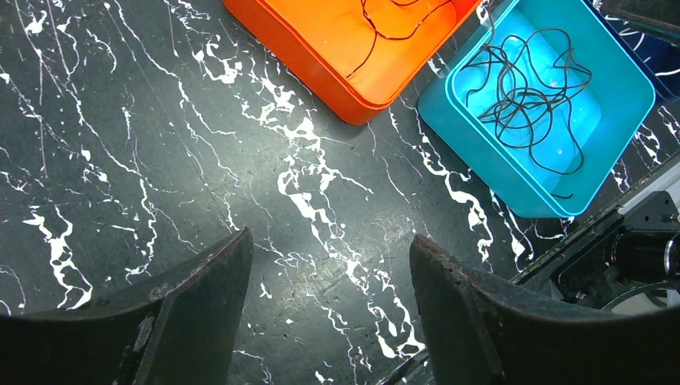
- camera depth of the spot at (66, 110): 27.6 centimeters
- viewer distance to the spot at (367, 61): 34.0 centimeters
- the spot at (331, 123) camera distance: 33.0 centimeters
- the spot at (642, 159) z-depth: 42.5 centimeters
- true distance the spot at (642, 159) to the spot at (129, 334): 56.0 centimeters
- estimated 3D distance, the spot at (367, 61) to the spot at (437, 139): 10.6 centimeters
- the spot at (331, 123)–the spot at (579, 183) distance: 26.5 centimeters
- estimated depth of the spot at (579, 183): 35.7 centimeters
